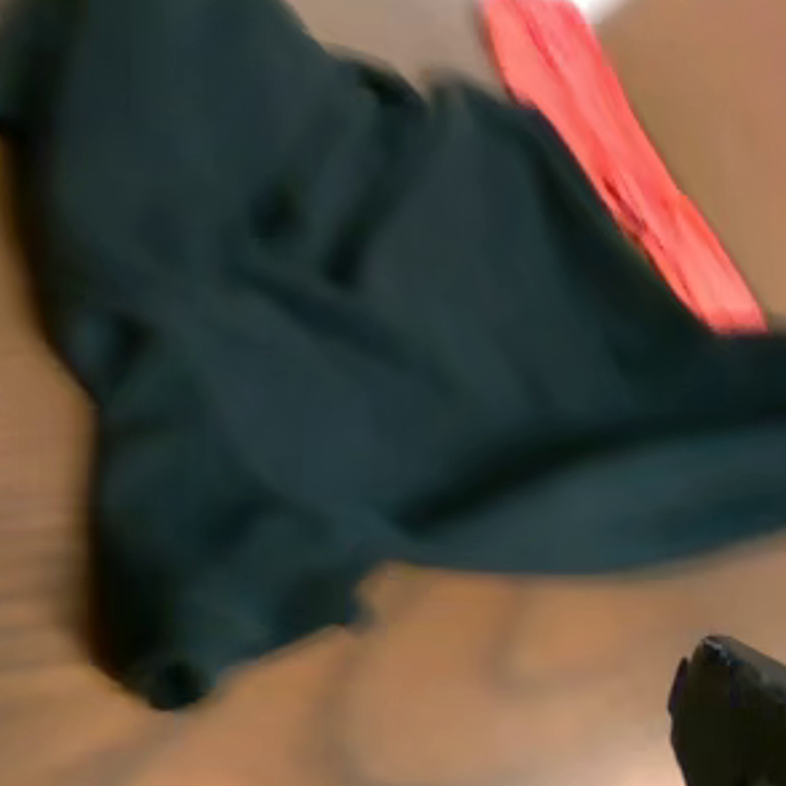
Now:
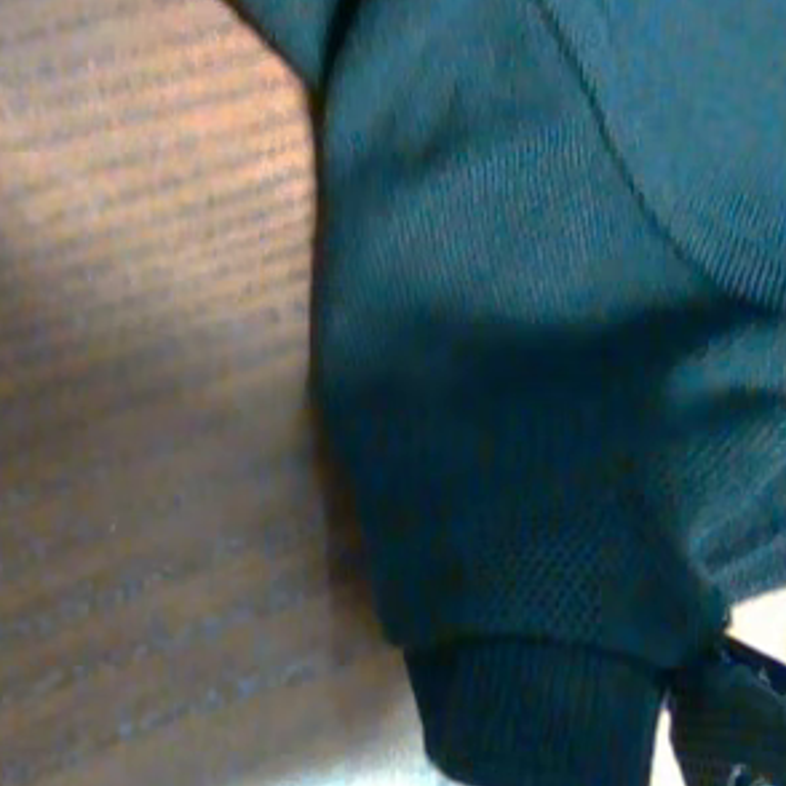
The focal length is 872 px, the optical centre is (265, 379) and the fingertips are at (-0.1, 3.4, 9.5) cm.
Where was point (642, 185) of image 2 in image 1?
[240, 452]
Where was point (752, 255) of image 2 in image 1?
[277, 488]
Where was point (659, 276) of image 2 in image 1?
[234, 489]
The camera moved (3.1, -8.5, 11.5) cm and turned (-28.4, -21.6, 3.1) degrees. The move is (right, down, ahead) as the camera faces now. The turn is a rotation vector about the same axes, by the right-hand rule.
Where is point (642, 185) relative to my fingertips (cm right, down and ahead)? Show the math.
In image 1: (240, 452)
Lens distortion: small
Without the rotation = (240, 452) rotated by (28.4, 21.6, -3.1) degrees = (594, -28)
Disparity in y = -28 - 185 = -213 px
Pixels from centre = -28 - 379 = -407 px
Depth = (focal length * move down - pixels from centre * move ahead) / disparity = (872 * (-8.5) - (-407) * 11.5) / (-213) = (-7412 - (-4680.5)) / (-213) = -2731.5 / (-213) = 12.8 cm
Right of the camera = (x - centre x) * depth / focal length = (642 - 265) * 12.8 / 872 = 5.5 cm
Down from the camera = (y - centre y) * depth / focal length = (185 - 379) * 12.8 / 872 = -2.8 cm
Offset = (right, down, depth) - fingertips = (5.5, -2.8, 12.8) - (-0.1, 3.4, 9.5) = (5.6, -6.2, 3.3) cm
Between the fingers? no
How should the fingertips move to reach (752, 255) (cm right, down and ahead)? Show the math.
In image 1: (277, 488)
Lens distortion: small
Without the rotation = (277, 488) rotated by (28.4, 21.6, -3.1) degrees = (639, 12)
Disparity in y = 12 - 255 = -243 px
Pixels from centre = 12 - 379 = -367 px
Depth = (focal length * move down - pixels from centre * move ahead) / disparity = (872 * (-8.5) - (-367) * 11.5) / (-243) = (-7412 - (-4220.5)) / (-243) = -3191.5 / (-243) = 13.1 cm
Right of the camera = (x - centre x) * depth / focal length = (752 - 265) * 13.1 / 872 = 7.3 cm
Down from the camera = (y - centre y) * depth / focal length = (255 - 379) * 13.1 / 872 = -1.9 cm
Offset = (right, down, depth) - fingertips = (7.3, -1.9, 13.1) - (-0.1, 3.4, 9.5) = (7.4, -5.3, 3.6) cm
Between the fingers? no
